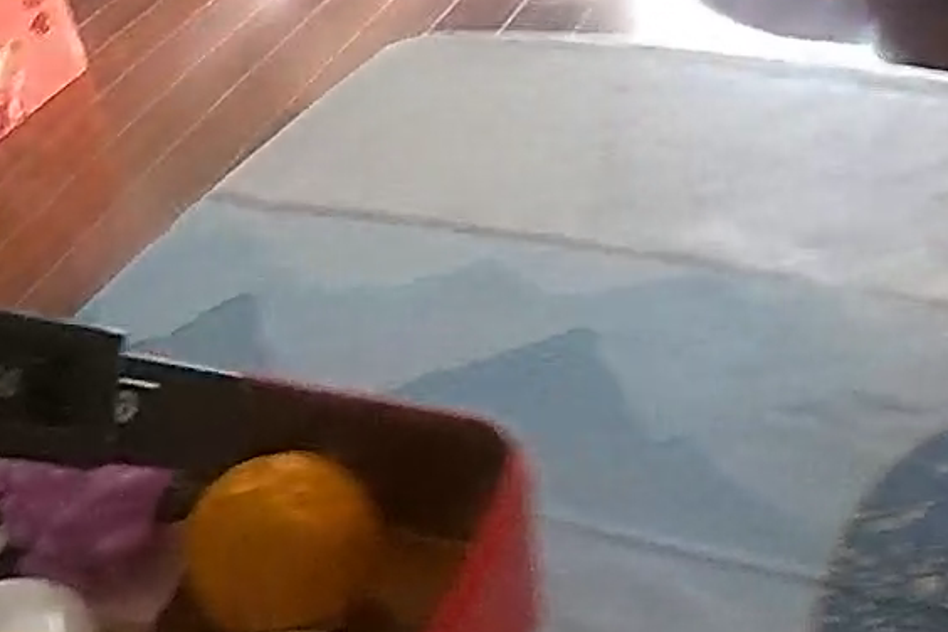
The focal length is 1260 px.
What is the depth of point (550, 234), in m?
0.476
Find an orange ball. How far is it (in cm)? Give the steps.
Position in the image: (281, 538)
Endpoints: (186, 554), (381, 530)
Size in the image = √((381 - 186)² + (554 - 530)²) = 196 px
True size ≈ 5.1 cm
Depth = focal length × true size / size in the image = 1260 × 5.1 / 196 = 32.8 cm
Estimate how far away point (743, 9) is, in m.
2.188
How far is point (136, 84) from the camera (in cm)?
234.4
